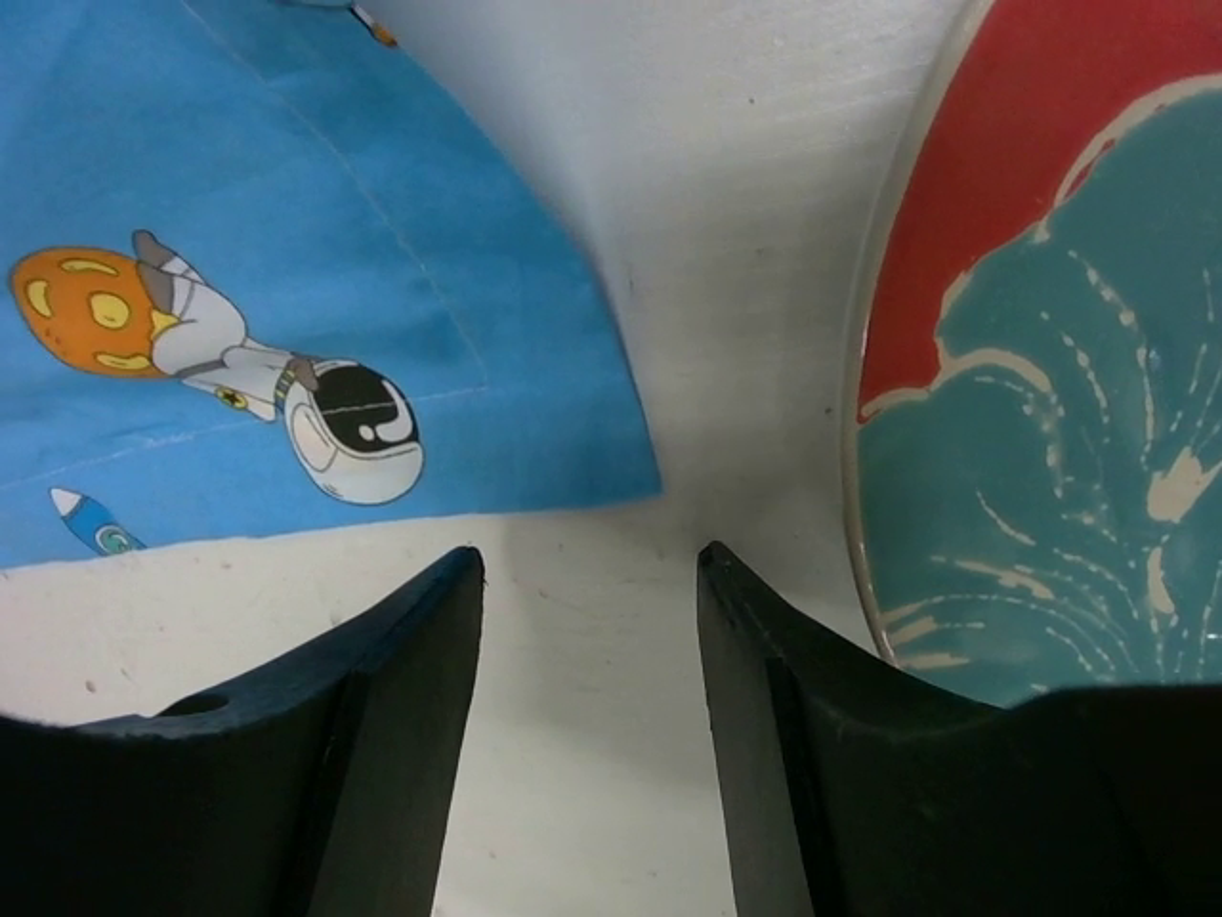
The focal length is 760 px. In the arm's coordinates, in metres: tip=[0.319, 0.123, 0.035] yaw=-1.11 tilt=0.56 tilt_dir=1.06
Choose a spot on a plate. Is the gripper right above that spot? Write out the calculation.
Plate: pixel (1033, 411)
Where the gripper would land: (599, 545)
Offset right in the picture ≈ 0.071 m
Offset up in the picture ≈ 0.043 m
Picture right, in the arm's axes = (cos(yaw), sin(yaw)) = (cos(-1.11), sin(-1.11)) = (0.445, -0.896)
Picture up, in the arm's axes = (-sin(yaw), cos(yaw)) = (0.896, 0.445)
Move = offset right × picture right + offset up × picture up = 0.071 × (0.445, -0.896) + 0.043 × (0.896, 0.445) = (0.070, -0.044) m
Goal = tip + move = (0.319, 0.123) + (0.070, -0.044) = (0.389, 0.079) m
Length of the move = √(0.070² + (-0.044)²) = 0.083 m
Lined up (within 0.02 m)? 0.083 ≥ 0.02, so no
